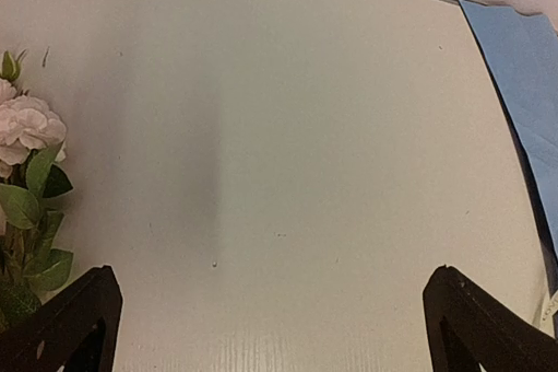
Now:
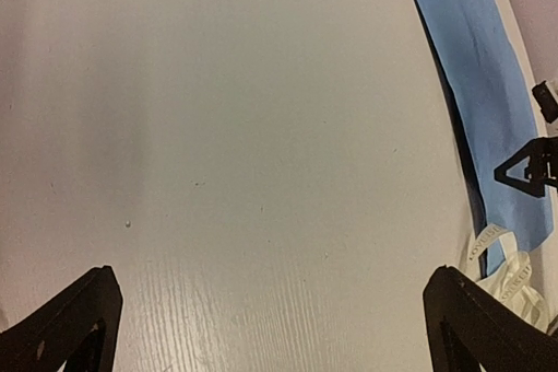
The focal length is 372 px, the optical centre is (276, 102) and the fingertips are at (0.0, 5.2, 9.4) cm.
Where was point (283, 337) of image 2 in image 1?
out of view
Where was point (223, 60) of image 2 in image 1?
[301, 124]
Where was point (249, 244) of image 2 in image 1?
[323, 292]
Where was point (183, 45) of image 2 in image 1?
[265, 110]
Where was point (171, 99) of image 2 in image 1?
[254, 157]
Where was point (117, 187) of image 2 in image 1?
[207, 232]
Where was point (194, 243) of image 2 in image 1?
[273, 287]
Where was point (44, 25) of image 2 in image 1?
[140, 87]
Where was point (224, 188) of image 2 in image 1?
[302, 240]
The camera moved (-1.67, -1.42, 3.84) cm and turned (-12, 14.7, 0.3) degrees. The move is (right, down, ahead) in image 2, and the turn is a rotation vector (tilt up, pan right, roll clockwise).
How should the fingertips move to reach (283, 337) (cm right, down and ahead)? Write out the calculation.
Same point in image 1: out of view, so can't triangulate
Depth by eye ≈ 27.2 cm
Right of the camera ≈ 0.5 cm
Down from the camera ≈ 19.8 cm
From the fingertips = (right, down, depth) − fingertips = (0.5, 19.8, 27.2) − (0.0, 5.2, 9.4) = (0.5, 14.6, 17.8) cm
Between the fingers? no
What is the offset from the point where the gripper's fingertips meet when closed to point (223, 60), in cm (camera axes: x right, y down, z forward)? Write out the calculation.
Same point in image 1: (301, 124)
Lens distortion: too large to triangulate
Depth by eye ≈ 32.0 cm
Right of the camera = (x − centre x) × depth ÷ focal length = (223 − 276) × 32.0 ÷ 372 = -4.6 cm
Down from the camera = (y − centre y) × depth ÷ focal length = (60 − 102) × 32.0 ÷ 372 = -3.6 cm
From the fingertips = (right, down, depth) − fingertips = (-4.6, -3.6, 32.0) − (0.0, 5.2, 9.4) = (-4.6, -8.8, 22.6) cm
Between the fingers? no
